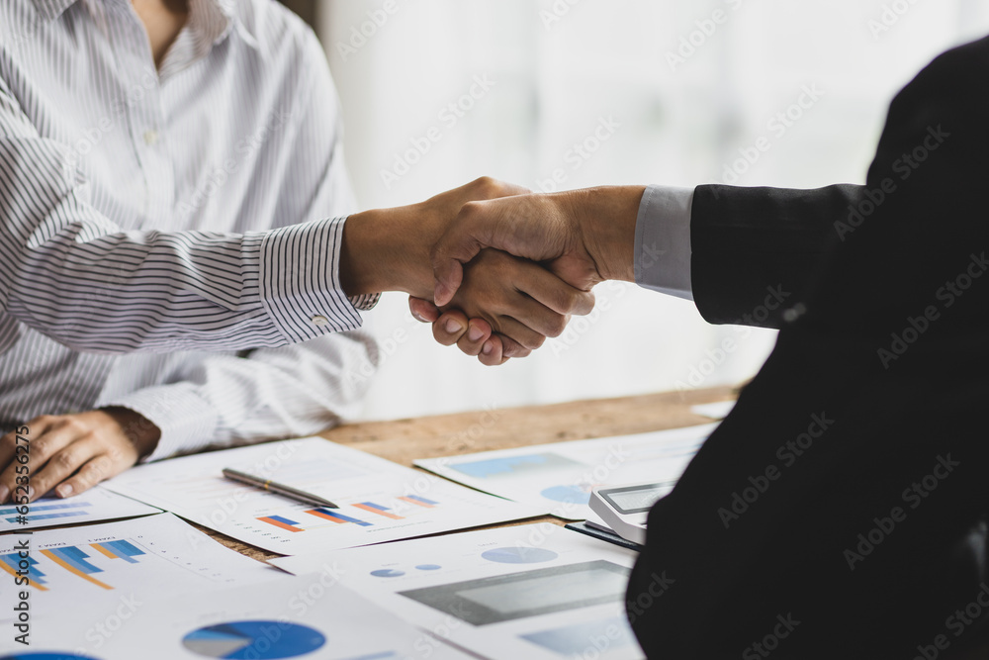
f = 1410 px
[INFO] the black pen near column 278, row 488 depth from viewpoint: 1131 millimetres
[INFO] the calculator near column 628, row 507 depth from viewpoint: 1039 millimetres
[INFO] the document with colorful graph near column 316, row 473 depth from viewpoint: 1192 millimetres
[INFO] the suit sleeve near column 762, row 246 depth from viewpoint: 1135 millimetres
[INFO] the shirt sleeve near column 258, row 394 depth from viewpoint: 1363 millimetres
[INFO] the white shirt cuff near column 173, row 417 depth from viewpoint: 1255 millimetres
